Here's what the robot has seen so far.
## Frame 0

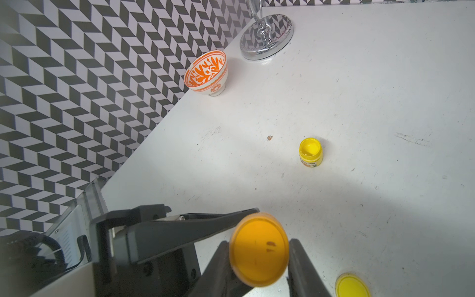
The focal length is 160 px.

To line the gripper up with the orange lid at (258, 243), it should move 0.4 centimetres right and 0.6 centimetres up.
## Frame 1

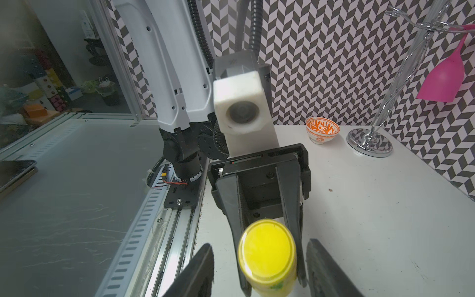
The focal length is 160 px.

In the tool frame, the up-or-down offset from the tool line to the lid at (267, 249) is 0.3 centimetres up.
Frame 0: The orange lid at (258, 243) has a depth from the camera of 9.1 centimetres.
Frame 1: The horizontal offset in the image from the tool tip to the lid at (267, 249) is 0.8 centimetres right.
